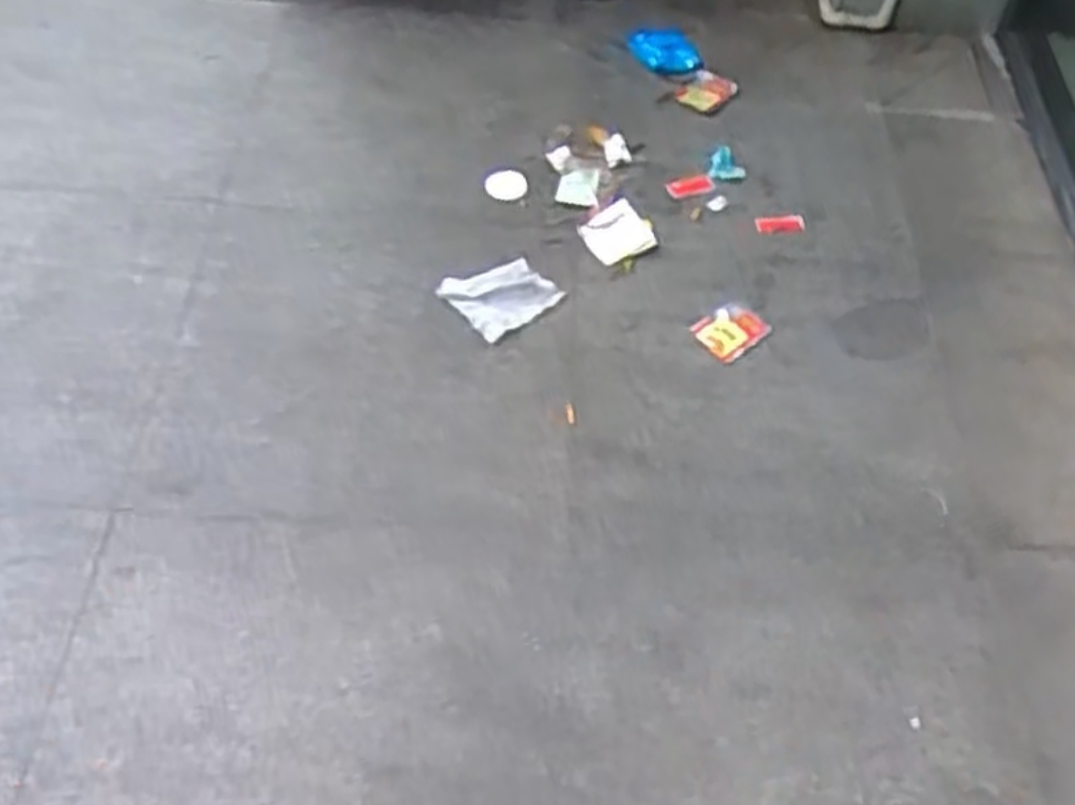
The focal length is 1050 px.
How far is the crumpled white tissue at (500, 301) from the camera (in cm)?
165.5
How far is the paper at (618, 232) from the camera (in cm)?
174.7
